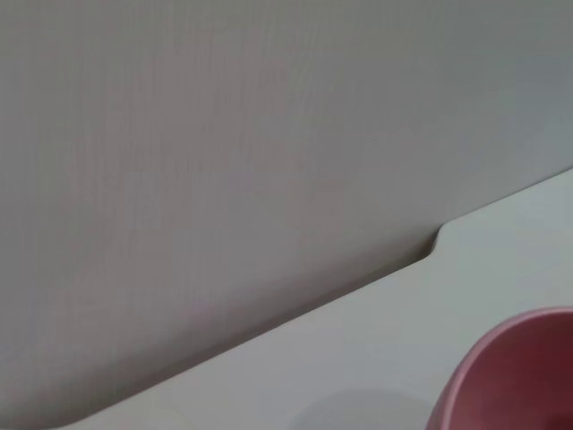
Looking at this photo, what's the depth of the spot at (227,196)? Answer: 309 mm
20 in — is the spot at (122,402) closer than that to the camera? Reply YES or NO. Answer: YES
